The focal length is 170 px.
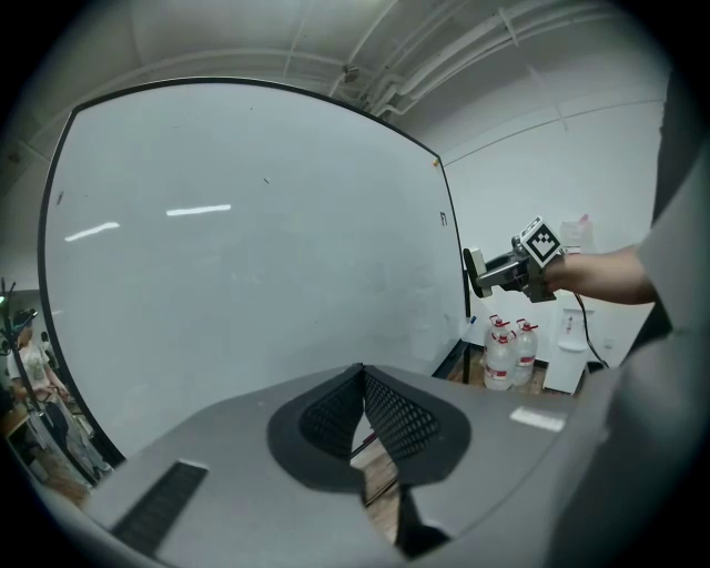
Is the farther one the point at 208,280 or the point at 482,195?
the point at 482,195

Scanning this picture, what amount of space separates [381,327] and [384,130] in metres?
0.592

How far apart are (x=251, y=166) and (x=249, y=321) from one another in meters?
0.243

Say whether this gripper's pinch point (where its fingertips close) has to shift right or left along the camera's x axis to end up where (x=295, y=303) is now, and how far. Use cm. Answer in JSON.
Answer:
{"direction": "left", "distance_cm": 11.0}

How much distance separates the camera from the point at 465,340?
28.18 inches

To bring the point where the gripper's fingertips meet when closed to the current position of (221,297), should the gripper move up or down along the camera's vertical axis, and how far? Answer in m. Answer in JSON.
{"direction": "up", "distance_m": 0.032}

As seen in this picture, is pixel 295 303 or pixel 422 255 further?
pixel 422 255

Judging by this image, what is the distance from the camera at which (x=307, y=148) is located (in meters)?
0.270

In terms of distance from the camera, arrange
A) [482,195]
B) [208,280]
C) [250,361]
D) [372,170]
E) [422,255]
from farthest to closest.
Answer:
1. [482,195]
2. [422,255]
3. [372,170]
4. [250,361]
5. [208,280]

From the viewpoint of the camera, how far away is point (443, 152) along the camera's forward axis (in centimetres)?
151.8

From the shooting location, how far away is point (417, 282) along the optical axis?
479mm

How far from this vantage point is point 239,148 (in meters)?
0.194

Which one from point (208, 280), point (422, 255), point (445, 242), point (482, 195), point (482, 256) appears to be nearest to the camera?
point (208, 280)

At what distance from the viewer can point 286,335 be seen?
24.9 cm

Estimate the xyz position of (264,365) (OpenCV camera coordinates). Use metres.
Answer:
(-0.146, 0.129, 0.225)

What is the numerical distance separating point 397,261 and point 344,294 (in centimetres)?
18.1

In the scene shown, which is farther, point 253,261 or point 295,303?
point 295,303

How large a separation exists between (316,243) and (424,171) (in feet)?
1.834

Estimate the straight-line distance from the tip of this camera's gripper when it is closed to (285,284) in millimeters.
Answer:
194

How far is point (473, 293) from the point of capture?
5.227 feet

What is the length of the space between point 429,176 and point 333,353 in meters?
0.714

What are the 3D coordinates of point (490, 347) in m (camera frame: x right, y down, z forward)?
(1.097, 0.542, 1.127)

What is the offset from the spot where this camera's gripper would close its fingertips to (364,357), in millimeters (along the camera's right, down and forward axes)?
(5, 111, 237)

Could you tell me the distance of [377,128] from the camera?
15.75 inches

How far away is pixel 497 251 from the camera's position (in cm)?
132.6

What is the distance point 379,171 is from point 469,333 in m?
0.779

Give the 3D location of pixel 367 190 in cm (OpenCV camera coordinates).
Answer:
(2.1, -21.8, 36.4)
